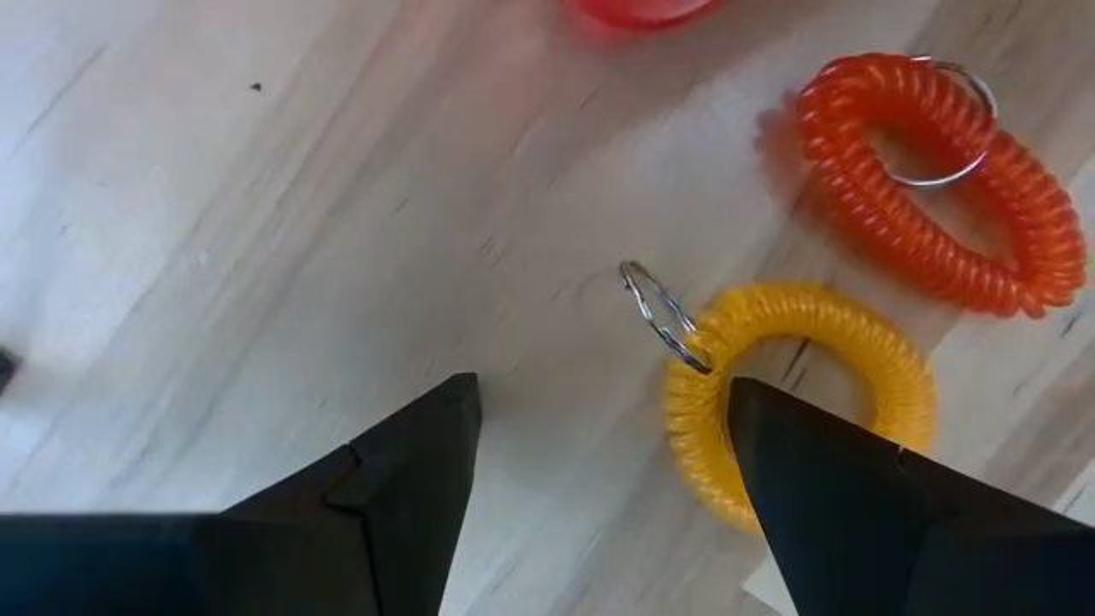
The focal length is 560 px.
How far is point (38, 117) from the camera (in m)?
0.096
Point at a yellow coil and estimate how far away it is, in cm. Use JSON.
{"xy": [762, 310], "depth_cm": 10.2}
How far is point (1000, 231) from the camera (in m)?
0.105
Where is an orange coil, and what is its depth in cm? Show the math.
Location: (873, 91)
Edges: (876, 256), (1002, 130)
Span in pixels = sqrt((1002 - 876)^2 + (256 - 130)^2) = 178 px
True span: about 3.0 cm
Depth = focal length * true span / span in pixels = 560 * 3.0 / 178 = 9.4 cm
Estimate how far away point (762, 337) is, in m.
0.107
